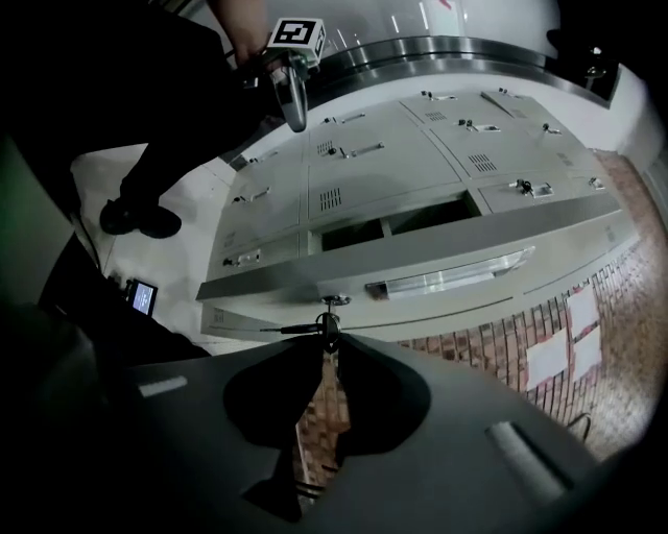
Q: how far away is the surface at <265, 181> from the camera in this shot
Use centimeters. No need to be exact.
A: 60 centimeters
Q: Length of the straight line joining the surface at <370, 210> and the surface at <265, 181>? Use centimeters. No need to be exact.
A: 49 centimeters
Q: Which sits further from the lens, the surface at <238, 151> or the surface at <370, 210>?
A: The surface at <238, 151>
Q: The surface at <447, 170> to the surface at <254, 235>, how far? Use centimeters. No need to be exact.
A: 62 centimeters
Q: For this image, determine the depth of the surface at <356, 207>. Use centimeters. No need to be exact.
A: 39 centimeters
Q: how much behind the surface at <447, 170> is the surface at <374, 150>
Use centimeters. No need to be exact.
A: 11 centimeters
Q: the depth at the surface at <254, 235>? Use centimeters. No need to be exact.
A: 51 centimeters
